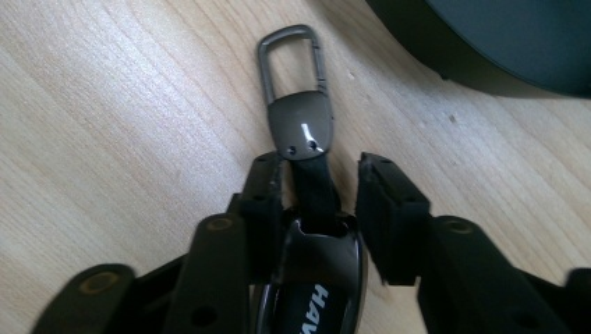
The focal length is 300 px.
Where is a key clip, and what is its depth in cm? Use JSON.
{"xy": [300, 112], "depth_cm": 9.3}
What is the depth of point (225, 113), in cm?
10.8
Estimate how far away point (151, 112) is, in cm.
10.7
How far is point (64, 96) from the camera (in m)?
0.105
